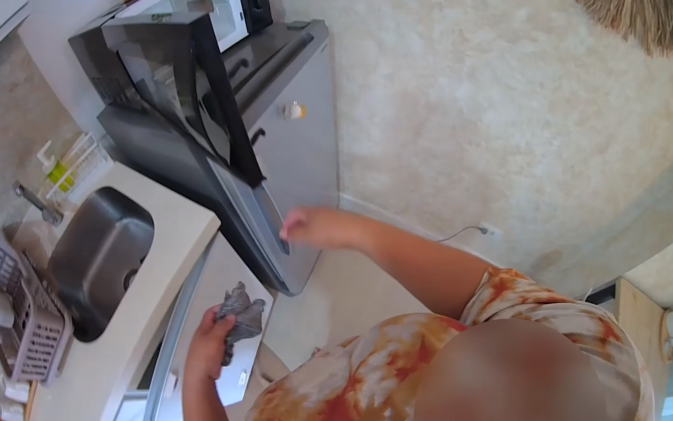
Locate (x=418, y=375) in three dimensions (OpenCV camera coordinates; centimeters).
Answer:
(6.8, 13.1, 19.8)

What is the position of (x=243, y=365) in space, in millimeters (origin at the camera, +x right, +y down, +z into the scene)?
(-370, 608, 977)

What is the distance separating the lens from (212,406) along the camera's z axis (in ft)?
1.016

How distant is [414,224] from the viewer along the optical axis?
56.17 inches

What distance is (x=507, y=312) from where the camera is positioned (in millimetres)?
237

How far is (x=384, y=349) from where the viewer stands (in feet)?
0.798

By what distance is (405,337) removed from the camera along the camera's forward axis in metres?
0.241

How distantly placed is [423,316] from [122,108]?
0.770 meters

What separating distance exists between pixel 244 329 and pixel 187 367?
11.7cm

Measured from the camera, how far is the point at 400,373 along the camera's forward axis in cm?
20.8

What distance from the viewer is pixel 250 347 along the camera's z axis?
3.423 ft

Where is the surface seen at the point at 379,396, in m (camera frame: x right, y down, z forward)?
(0.036, 0.151, 0.199)

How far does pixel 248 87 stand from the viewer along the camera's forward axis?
0.530 metres

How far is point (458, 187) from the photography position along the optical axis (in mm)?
1107

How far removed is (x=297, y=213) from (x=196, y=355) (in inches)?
10.48

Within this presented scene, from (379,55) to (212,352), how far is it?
891 mm

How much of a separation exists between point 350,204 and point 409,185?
0.416 meters
